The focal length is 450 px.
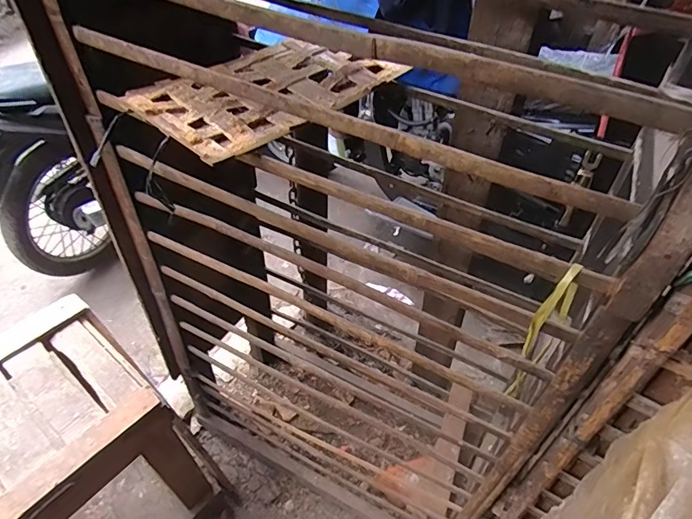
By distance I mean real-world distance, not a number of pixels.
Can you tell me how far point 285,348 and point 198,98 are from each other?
1.087m

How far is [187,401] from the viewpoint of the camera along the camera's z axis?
1.514 metres

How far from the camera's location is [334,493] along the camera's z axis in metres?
1.371

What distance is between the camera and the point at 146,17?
0.733 m

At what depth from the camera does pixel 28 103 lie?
5.149 feet

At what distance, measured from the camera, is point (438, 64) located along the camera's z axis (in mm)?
433

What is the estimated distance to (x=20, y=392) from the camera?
992 mm

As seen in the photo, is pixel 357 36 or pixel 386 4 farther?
pixel 386 4

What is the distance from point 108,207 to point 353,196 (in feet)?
1.766

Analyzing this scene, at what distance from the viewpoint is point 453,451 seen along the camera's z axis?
121.8 cm

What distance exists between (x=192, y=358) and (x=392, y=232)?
118.4 cm

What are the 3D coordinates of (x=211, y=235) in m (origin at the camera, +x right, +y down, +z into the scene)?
(-0.352, -0.063, 1.174)

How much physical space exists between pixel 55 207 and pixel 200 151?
64.58 inches

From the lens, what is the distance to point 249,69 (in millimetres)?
780

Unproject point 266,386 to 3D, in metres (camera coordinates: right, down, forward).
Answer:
(-0.280, 0.448, 1.584)

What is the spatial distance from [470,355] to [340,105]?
3.951 feet

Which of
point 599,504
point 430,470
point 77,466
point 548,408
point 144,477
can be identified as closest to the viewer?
point 599,504

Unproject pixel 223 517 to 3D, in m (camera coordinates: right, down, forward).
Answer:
(-0.368, 0.772, 1.345)

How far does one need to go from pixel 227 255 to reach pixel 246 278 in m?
0.434

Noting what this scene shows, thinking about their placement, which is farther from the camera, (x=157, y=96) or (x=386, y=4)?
(x=386, y=4)

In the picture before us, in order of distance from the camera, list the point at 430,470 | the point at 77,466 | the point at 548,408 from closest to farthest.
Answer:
1. the point at 548,408
2. the point at 77,466
3. the point at 430,470

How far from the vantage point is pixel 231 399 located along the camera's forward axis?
59.44 inches

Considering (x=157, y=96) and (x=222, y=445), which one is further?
(x=222, y=445)
